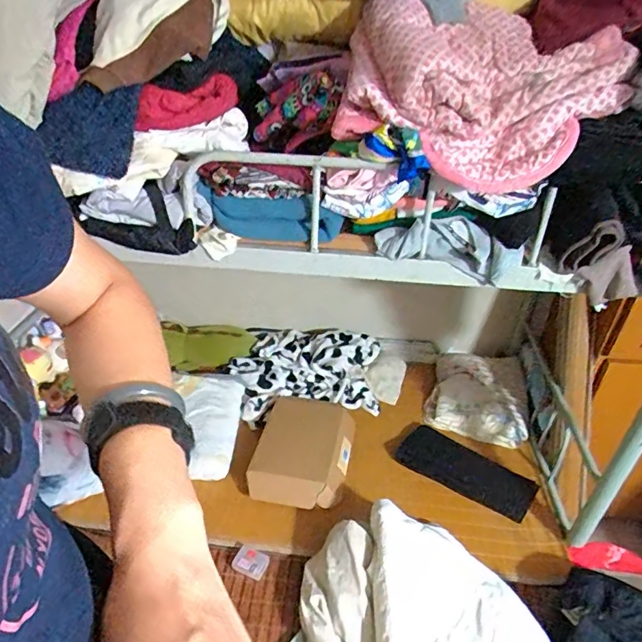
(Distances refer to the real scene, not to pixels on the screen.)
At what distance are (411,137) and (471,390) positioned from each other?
1.168 metres

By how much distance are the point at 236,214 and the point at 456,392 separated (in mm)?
1161

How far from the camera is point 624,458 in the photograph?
1150 mm

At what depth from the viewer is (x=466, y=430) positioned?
174.5 centimetres

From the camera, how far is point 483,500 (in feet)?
4.891

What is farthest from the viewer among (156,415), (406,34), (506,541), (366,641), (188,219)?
(506,541)

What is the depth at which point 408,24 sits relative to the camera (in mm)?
874

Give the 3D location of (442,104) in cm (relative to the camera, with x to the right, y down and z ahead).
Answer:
(20.0, -35.5, 80.7)

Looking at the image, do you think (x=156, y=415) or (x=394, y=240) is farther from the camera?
(x=394, y=240)

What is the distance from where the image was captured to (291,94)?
3.240ft

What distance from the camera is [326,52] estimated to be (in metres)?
1.048

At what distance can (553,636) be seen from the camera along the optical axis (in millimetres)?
1097

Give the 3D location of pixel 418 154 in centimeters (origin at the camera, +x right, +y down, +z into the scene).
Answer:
(16.7, -28.6, 84.4)

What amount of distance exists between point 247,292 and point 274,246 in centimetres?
108.4

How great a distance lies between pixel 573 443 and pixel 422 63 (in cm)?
116.0

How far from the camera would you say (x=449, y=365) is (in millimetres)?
1937

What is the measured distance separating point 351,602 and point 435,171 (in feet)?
3.280

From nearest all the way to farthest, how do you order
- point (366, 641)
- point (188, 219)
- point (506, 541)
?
1. point (188, 219)
2. point (366, 641)
3. point (506, 541)

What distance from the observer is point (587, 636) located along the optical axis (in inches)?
41.71

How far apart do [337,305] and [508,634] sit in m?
1.247

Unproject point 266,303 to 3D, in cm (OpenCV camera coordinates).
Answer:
(-23.3, -7.5, 206.2)

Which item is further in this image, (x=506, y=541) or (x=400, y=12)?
(x=506, y=541)

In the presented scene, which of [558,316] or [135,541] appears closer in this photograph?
[135,541]
